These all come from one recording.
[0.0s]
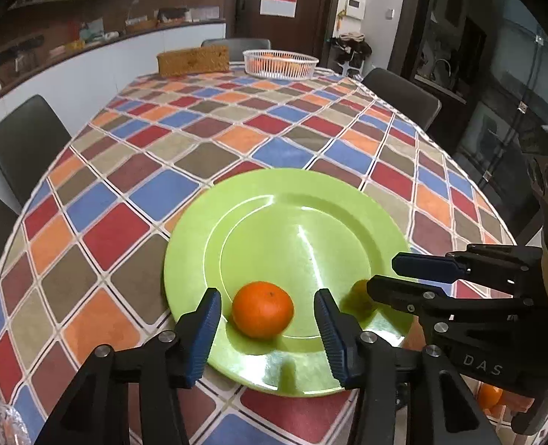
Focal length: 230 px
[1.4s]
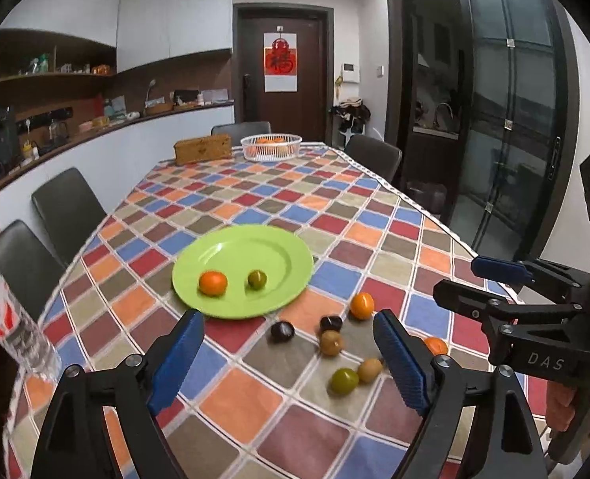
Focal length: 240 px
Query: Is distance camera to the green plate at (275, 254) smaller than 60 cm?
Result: yes
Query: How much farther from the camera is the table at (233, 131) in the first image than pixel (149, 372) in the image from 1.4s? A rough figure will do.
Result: 28 cm
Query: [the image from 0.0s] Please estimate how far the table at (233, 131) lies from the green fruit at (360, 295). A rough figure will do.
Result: 30 cm
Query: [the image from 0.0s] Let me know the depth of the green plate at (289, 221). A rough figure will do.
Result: 22 cm
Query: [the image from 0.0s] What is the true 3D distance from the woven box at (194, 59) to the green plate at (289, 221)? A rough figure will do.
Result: 73 cm
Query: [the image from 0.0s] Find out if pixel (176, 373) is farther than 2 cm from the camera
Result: yes
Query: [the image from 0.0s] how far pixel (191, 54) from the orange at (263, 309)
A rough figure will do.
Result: 82 cm
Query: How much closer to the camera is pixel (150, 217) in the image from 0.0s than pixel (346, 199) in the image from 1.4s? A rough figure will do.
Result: 40 cm
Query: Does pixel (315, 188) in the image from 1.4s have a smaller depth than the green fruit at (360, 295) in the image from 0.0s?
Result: no
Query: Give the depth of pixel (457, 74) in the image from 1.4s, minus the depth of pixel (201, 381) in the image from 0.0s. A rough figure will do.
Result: 178 cm
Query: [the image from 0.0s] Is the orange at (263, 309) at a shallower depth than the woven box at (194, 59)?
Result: yes
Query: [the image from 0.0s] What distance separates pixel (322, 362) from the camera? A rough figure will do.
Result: 13 cm
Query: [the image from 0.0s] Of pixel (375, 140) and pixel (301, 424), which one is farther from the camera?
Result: pixel (375, 140)
